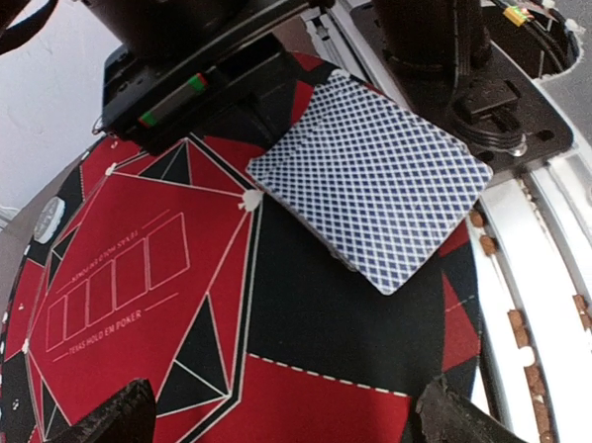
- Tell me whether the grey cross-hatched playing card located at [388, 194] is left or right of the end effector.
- right
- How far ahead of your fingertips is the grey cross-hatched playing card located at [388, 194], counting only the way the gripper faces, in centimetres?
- 7.0 centimetres
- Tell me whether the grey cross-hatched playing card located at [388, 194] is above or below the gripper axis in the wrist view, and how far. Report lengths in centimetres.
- 4.4 centimetres up
